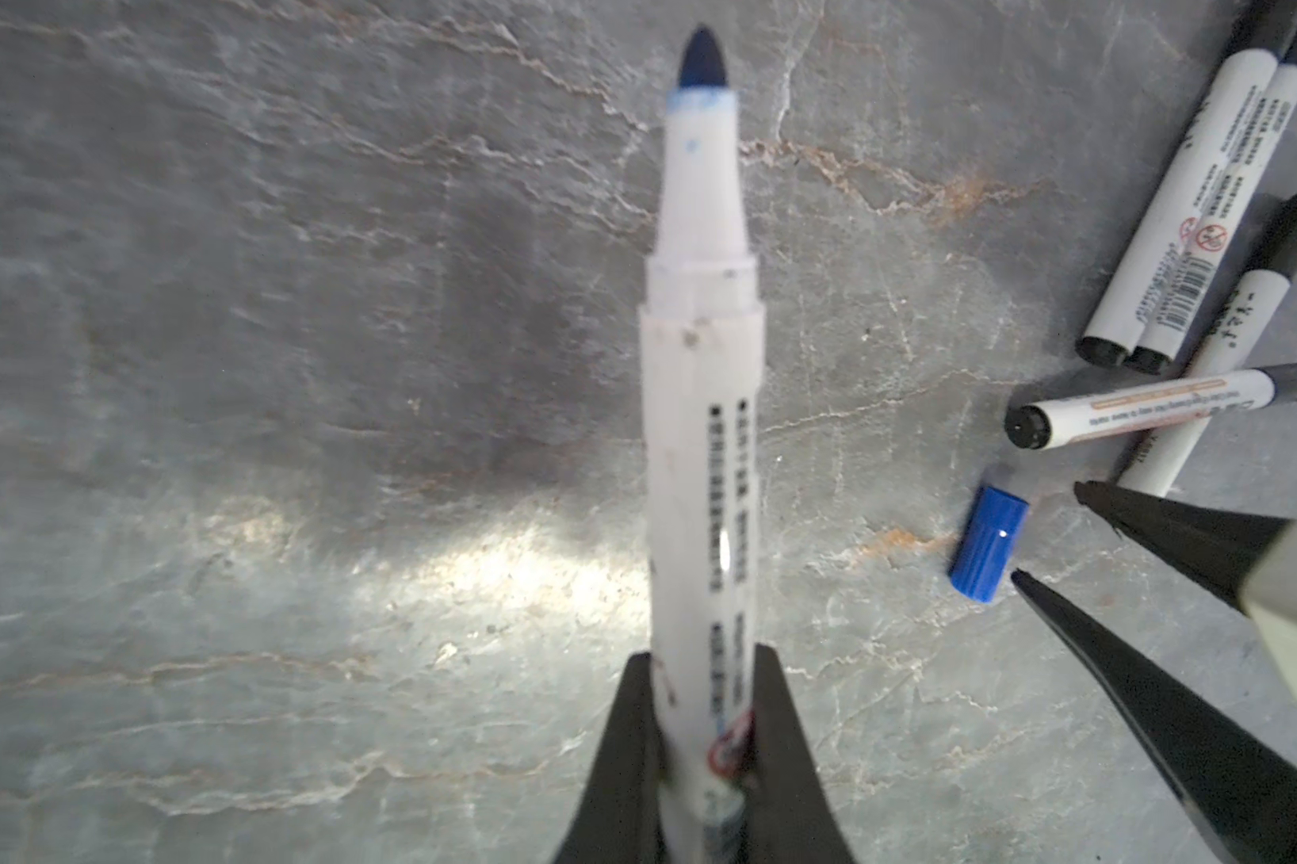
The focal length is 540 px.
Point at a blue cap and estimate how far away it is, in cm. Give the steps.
Location: (998, 515)
Opposite edges: (968, 596), (1007, 493)
Apparent span = sqrt((1007 - 968)^2 + (596 - 493)^2) = 110 px
Actual span: about 3.5 cm
Distance = focal length * actual span / apparent span = 540 * 3.5 / 110 = 17.2 cm
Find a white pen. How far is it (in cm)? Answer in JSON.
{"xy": [702, 314], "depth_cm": 5.4}
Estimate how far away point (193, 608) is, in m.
0.102
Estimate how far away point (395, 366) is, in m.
0.106
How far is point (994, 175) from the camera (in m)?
0.154
